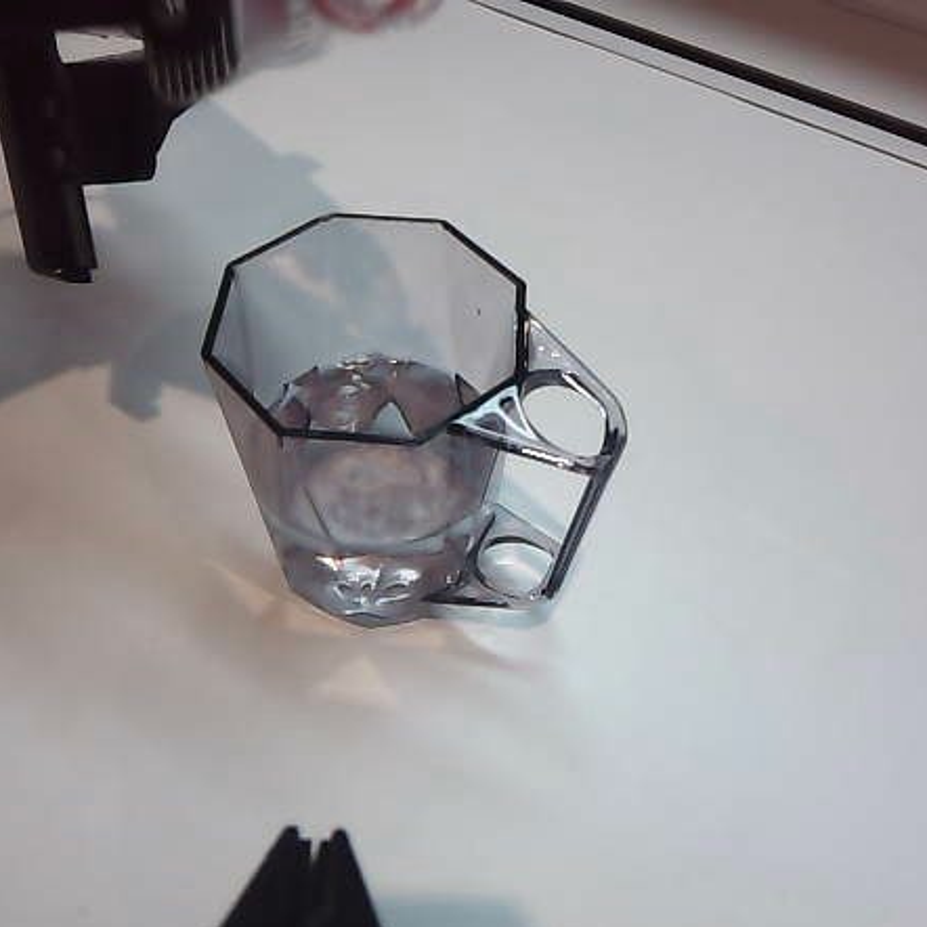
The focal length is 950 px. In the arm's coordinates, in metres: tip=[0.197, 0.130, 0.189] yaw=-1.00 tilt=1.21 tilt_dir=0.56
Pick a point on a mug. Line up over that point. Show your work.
Mug: pixel (376, 355)
Going straight down, the gripper lands: below the image
Offset right in the image ≈ -0.001 m
Offset up in the image ≈ 0.178 m
Image right, in the arm's axes = (cos(yaw), sin(yaw)) = (cos(-1.00), sin(-1.00)) = (0.540, -0.841)
Image up, in the arm's axes = (-sin(yaw), cos(yaw)) = (0.841, 0.540)
Move = offset right * image right + offset up * image up = -0.001 * (0.540, -0.841) + 0.178 * (0.841, 0.540) = (0.149, 0.097) m
Target = tip + move = (0.197, 0.130) + (0.149, 0.097) = (0.346, 0.227) m
Length of the move = sqrt(0.149^2 + 0.097^2) = 0.178 m
Lined up already (within 0.02 m)? 0.178 >= 0.02, so no
